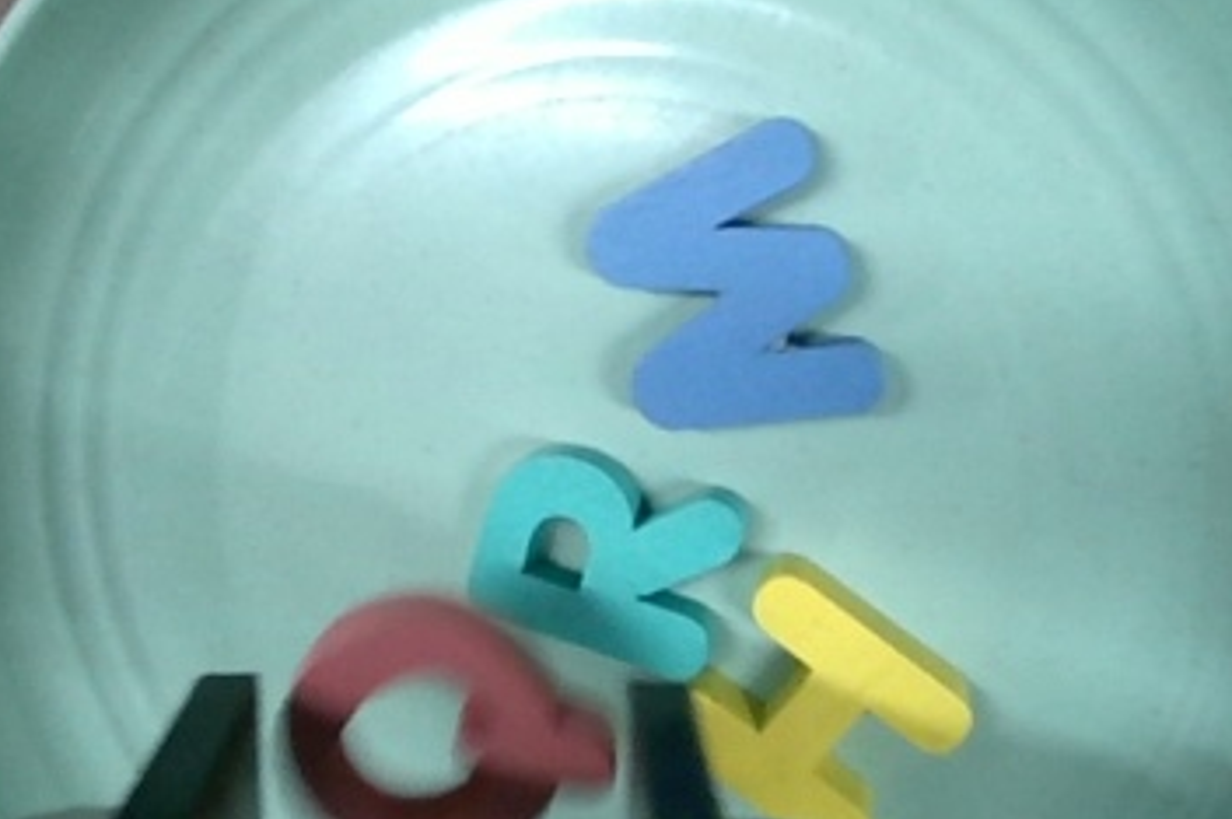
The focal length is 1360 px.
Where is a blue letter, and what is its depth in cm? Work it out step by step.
Pixel: (736, 281)
Edge pixels: (692, 162), (767, 421)
Span in the image = sqrt((767 - 692)^2 + (421 - 162)^2) = 270 px
Real span ≈ 3.5 cm
Distance = focal length * real span / span in the image = 1360 * 3.5 / 270 = 17.6 cm
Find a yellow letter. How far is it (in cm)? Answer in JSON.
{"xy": [838, 701], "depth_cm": 17.5}
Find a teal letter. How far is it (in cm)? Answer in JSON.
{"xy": [596, 561], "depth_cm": 18.1}
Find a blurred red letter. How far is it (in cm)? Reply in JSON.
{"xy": [411, 750], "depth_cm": 19.6}
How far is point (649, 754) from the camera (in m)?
0.141
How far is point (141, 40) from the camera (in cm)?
18.5
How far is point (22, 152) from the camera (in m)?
0.187
